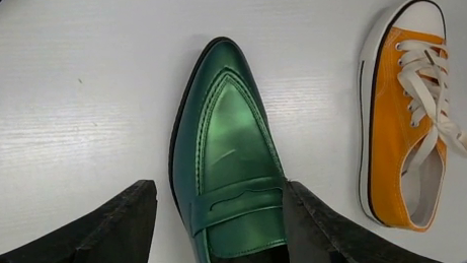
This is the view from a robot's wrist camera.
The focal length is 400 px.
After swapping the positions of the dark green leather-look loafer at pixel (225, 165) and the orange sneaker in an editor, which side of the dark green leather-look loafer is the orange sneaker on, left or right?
Left.
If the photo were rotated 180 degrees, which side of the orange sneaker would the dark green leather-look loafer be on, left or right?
Right.
